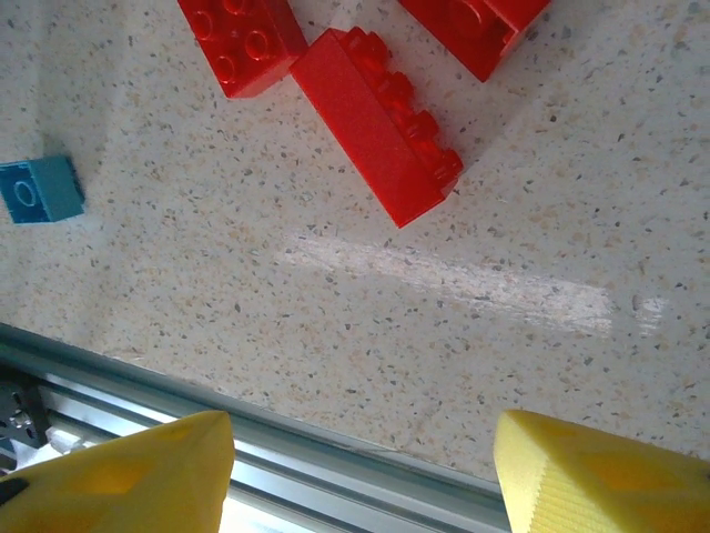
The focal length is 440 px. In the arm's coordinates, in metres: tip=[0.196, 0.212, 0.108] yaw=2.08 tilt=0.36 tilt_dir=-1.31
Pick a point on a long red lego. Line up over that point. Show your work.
Long red lego: pixel (377, 121)
Going straight down, the gripper lands at: (444, 271)
Gap right in the picture ~ -0.019 m
Gap up in the picture ~ 0.060 m
Picture right, in the arm's axes = (cos(yaw), sin(yaw)) = (cos(2.08), sin(2.08)) = (-0.487, 0.873)
Picture up, in the arm's axes = (-sin(yaw), cos(yaw)) = (-0.873, -0.487)
Move = gap right * picture right + gap up * picture up = -0.019 * (-0.487, 0.873) + 0.060 * (-0.873, -0.487) = (-0.043, -0.046) m
Goal = tip + move = (0.196, 0.212) + (-0.043, -0.046) = (0.153, 0.166) m
Length of the move = sqrt((-0.043)**2 + (-0.046)**2) = 0.063 m
Lined up before moving (within 0.02 m)? 0.063 >= 0.02, so no
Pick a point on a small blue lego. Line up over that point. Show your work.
Small blue lego: pixel (40, 189)
Going straight down, the gripper lands at: (444, 271)
Gap right in the picture ~ -0.198 m
Gap up in the picture ~ 0.028 m
Picture right, in the arm's axes = (cos(yaw), sin(yaw)) = (cos(2.08), sin(2.08)) = (-0.487, 0.873)
Picture up, in the arm's axes = (-sin(yaw), cos(yaw)) = (-0.873, -0.487)
Move = gap right * picture right + gap up * picture up = -0.198 * (-0.487, 0.873) + 0.028 * (-0.873, -0.487) = (0.072, -0.186) m
Goal = tip + move = (0.196, 0.212) + (0.072, -0.186) = (0.268, 0.026) m
Length of the move = sqrt(0.072**2 + (-0.186)**2) = 0.199 m
Lined up before moving (within 0.02 m)? 0.199 >= 0.02, so no
